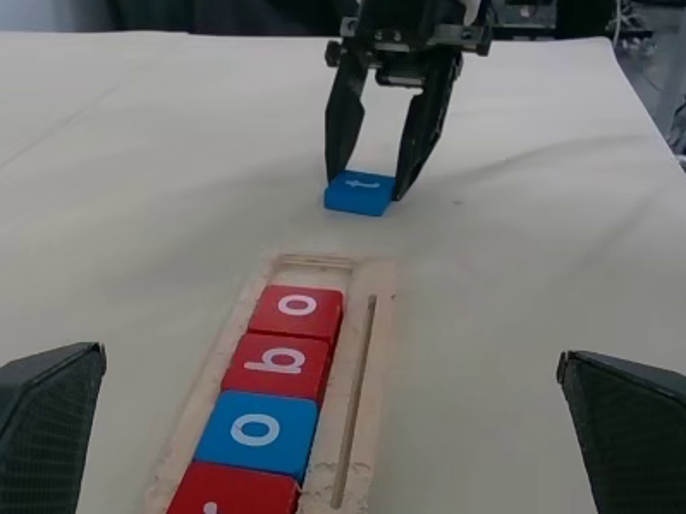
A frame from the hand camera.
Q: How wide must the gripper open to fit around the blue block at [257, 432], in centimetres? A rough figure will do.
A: 3 cm
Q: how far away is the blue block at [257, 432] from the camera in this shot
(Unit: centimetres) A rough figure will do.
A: 19 cm
